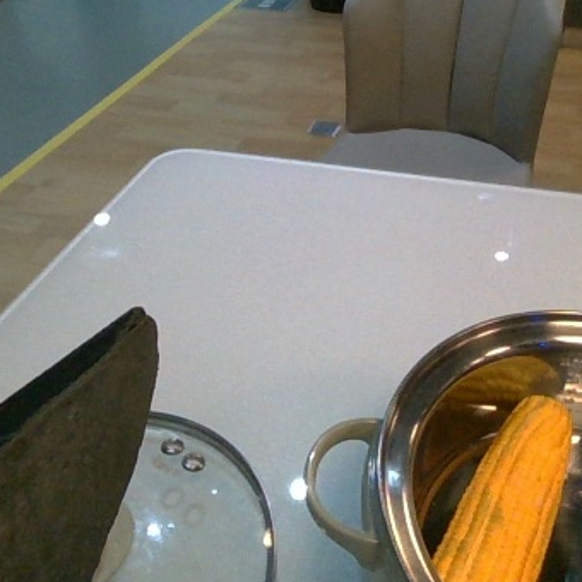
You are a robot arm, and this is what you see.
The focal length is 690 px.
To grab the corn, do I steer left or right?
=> Right.
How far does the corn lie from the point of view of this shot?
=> 33.5 cm.
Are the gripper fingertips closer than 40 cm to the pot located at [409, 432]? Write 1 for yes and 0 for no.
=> 1
